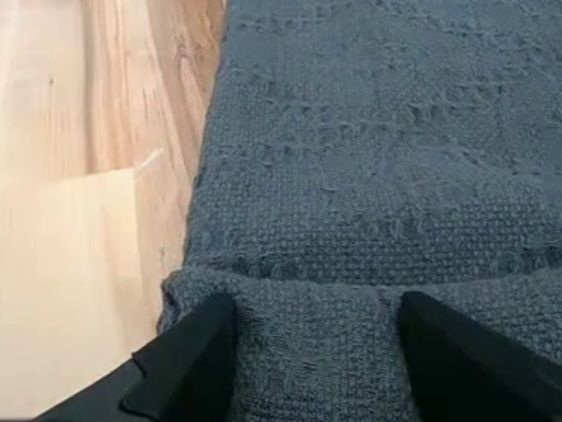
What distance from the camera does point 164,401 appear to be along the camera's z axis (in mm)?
59

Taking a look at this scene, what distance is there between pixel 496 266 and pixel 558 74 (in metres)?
0.074

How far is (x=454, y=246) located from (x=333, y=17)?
0.094 m

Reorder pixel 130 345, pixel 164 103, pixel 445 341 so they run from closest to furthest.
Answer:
pixel 445 341, pixel 130 345, pixel 164 103

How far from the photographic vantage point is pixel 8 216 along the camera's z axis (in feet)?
0.448

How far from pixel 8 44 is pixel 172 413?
6.85 inches

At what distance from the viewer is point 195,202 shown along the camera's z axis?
124 millimetres

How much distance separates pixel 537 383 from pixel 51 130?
14.9 centimetres

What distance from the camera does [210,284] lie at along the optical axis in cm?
10.7

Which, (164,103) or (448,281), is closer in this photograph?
(448,281)

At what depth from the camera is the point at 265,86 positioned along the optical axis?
0.148m

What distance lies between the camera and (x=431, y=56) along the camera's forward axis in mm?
155

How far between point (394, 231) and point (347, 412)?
0.143ft

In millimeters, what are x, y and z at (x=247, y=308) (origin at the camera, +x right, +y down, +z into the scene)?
(-7, 21, 104)

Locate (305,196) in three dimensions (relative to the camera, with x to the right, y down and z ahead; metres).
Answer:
(0.006, -0.003, 0.122)

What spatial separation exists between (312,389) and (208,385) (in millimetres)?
26

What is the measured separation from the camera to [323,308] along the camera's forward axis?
0.342 ft

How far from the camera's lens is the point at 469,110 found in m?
0.142

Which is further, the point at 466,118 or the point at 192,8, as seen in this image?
the point at 192,8

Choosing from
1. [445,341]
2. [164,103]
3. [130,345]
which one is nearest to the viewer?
[445,341]

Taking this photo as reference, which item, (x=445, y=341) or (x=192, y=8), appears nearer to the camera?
(x=445, y=341)

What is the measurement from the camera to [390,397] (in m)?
0.092

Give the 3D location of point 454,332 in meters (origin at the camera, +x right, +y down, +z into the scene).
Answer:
(0.030, 0.021, 0.083)
